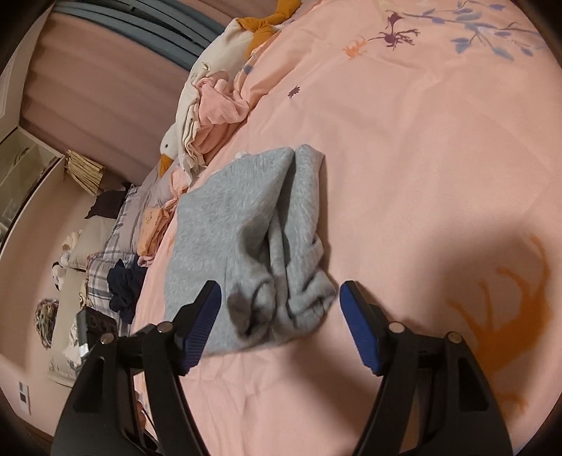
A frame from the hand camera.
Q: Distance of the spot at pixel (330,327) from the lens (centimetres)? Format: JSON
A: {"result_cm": 11.3}
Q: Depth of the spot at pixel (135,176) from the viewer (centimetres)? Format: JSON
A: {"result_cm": 143.9}
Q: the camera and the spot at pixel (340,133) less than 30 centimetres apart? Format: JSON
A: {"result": true}
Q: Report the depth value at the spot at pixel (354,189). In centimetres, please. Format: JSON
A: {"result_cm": 14.2}
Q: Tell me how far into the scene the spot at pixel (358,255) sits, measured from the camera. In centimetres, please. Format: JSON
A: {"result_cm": 12.0}
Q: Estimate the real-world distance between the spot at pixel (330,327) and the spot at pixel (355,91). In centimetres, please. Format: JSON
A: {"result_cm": 22.2}
